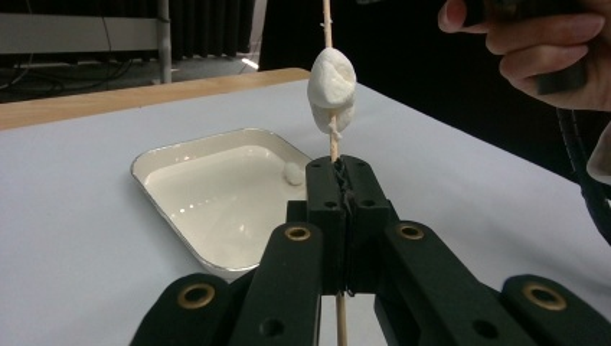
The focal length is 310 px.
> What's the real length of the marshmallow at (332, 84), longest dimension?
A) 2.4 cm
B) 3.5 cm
B
